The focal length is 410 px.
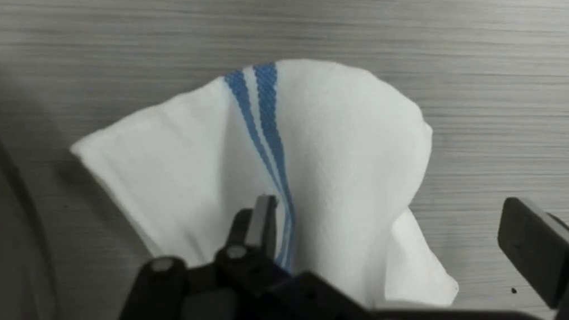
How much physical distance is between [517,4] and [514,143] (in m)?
0.068

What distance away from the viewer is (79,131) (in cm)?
18.9

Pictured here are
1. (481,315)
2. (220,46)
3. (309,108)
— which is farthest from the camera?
(220,46)

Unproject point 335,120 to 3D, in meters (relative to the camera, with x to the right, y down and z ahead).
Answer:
(0.020, -0.015, 0.161)

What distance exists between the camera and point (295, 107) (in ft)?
0.539

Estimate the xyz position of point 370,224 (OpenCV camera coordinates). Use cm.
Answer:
(3.5, 2.6, 16.5)

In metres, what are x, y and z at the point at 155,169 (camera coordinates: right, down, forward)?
(-0.055, 0.004, 0.180)

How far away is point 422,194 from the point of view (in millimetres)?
212

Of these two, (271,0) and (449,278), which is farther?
(449,278)

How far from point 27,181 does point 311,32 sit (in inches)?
5.70

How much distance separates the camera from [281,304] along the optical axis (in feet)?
0.294

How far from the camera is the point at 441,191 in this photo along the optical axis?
21.2 centimetres

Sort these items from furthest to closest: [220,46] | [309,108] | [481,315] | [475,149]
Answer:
[475,149]
[220,46]
[309,108]
[481,315]

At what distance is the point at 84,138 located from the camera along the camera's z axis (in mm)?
175

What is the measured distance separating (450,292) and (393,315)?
0.466ft

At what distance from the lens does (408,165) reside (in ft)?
0.551

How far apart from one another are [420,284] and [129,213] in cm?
14.0

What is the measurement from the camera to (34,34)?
0.177 meters

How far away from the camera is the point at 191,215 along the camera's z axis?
185 millimetres

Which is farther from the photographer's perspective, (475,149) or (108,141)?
(475,149)

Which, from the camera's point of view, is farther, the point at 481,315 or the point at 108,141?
the point at 108,141

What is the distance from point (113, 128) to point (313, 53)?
0.091 m

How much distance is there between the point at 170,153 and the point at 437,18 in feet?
0.441
